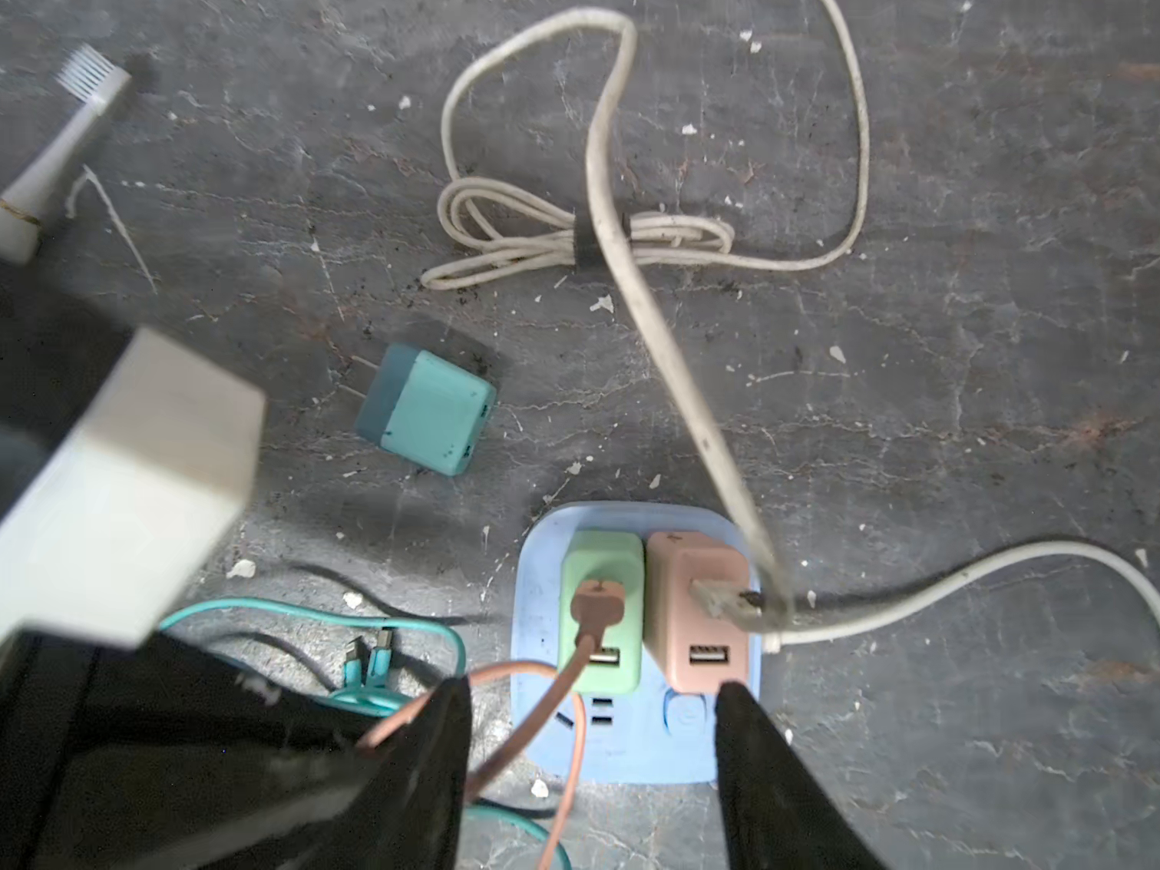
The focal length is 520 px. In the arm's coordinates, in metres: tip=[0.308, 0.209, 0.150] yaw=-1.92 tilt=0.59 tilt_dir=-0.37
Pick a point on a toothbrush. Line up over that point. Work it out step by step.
Toothbrush: at (4, 225)
Where the gripper would land: (599, 572)
Error right in the image ~ -0.270 m
Error up in the image ~ 0.144 m
Image right, in the arm's axes = (cos(yaw), sin(yaw)) = (cos(-1.92), sin(-1.92)) = (-0.342, -0.940)
Image up, in the arm's axes = (-sin(yaw), cos(yaw)) = (0.940, -0.342)
Move = error right * image right + error up * image up = -0.270 * (-0.342, -0.940) + 0.144 * (0.940, -0.342) = (0.228, 0.205) m
Target = tip + move = (0.308, 0.209) + (0.228, 0.205) = (0.536, 0.414) m
Length of the move = sqrt(0.228**2 + 0.205**2) = 0.307 m
Lined up already (within 0.02 m)? 0.307 >= 0.02, so no
